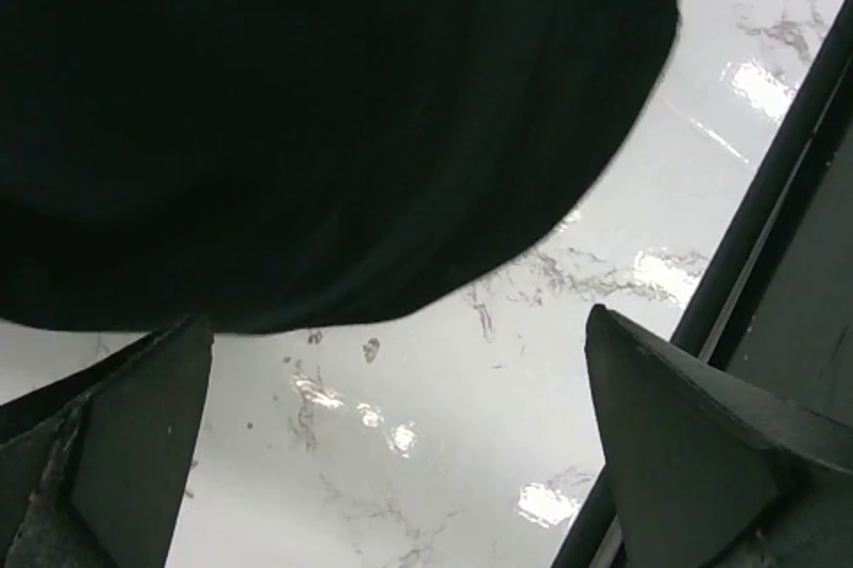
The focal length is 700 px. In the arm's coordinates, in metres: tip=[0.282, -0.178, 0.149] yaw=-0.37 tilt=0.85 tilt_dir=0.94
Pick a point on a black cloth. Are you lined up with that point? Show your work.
Black cloth: pixel (269, 71)
Where the gripper would land if lowered vertically: (312, 270)
Gap right in the image ≈ -0.015 m
Gap up in the image ≈ 0.072 m
Image right, in the arm's axes = (cos(yaw), sin(yaw)) = (cos(-0.37), sin(-0.37)) = (0.932, -0.362)
Image up, in the arm's axes = (-sin(yaw), cos(yaw)) = (0.362, 0.932)
Move = gap right * image right + gap up * image up = -0.015 * (0.932, -0.362) + 0.072 * (0.362, 0.932) = (0.012, 0.073) m
New position = tip + move = (0.282, -0.178) + (0.012, 0.073) = (0.294, -0.105) m
Length of the move = sqrt(0.012^2 + 0.073^2) = 0.074 m
Lined up (within 0.02 m)? 0.074 >= 0.02, so no
